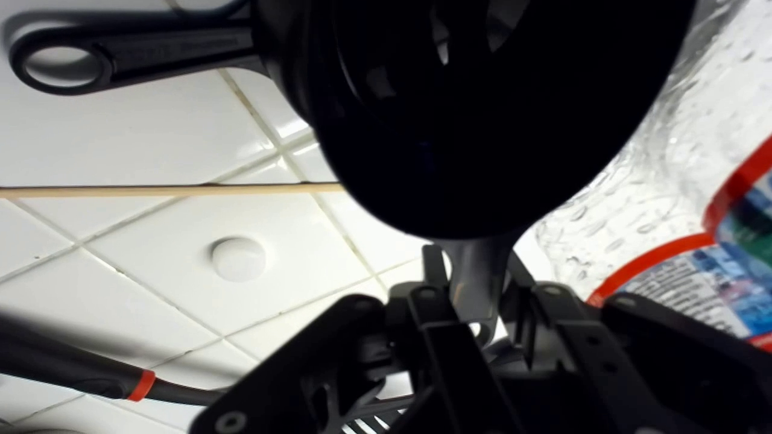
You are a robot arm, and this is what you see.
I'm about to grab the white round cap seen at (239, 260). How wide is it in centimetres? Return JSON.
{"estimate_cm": 2.8}
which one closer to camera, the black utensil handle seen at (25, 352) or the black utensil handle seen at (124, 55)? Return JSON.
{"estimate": "black utensil handle seen at (124, 55)"}
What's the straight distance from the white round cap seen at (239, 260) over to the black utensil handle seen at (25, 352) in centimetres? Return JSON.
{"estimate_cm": 12.4}
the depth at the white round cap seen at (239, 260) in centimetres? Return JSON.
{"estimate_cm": 23.8}
